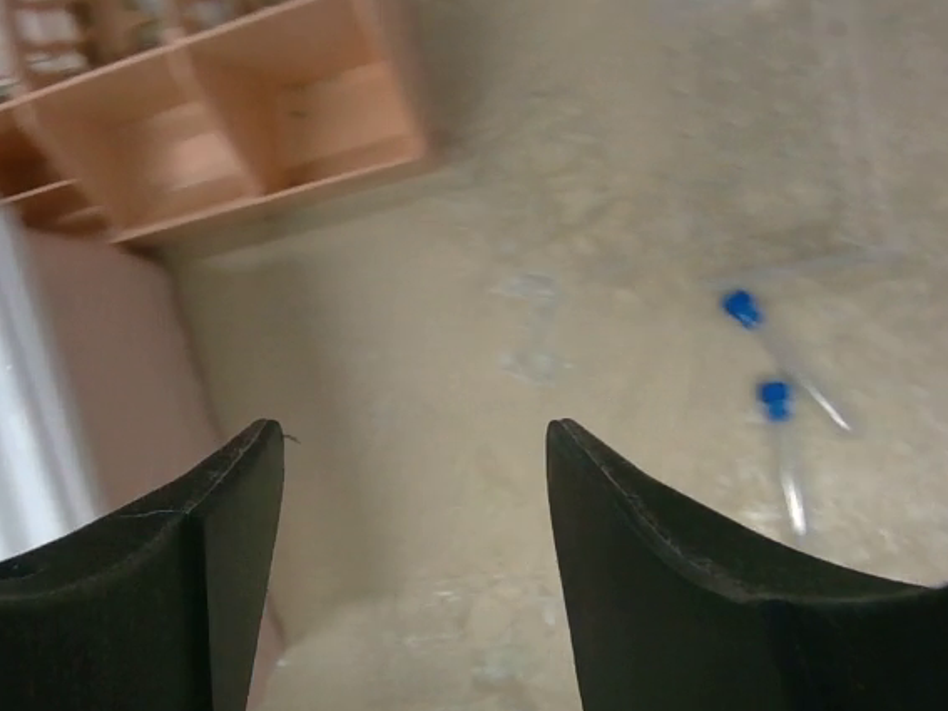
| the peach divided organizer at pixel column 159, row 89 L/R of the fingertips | left |
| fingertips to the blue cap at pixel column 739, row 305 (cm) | 24.0 |
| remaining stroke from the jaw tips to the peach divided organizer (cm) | 22.6 |
